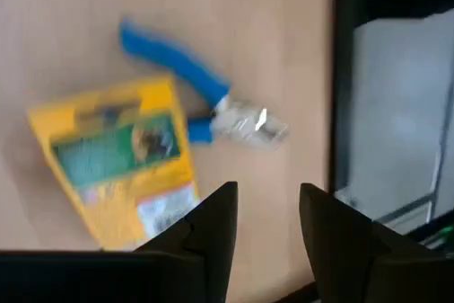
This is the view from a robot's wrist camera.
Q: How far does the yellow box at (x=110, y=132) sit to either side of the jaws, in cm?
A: left: 7.9 cm
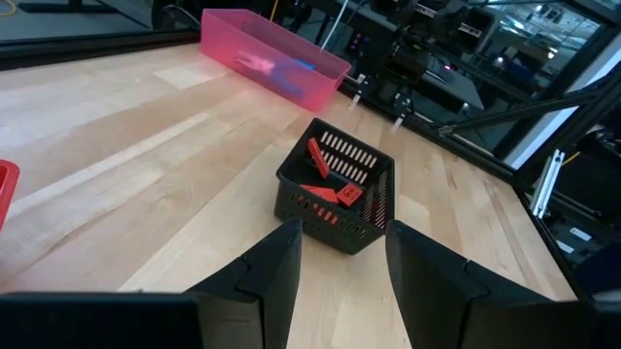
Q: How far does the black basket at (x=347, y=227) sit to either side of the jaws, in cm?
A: right: 2.0 cm
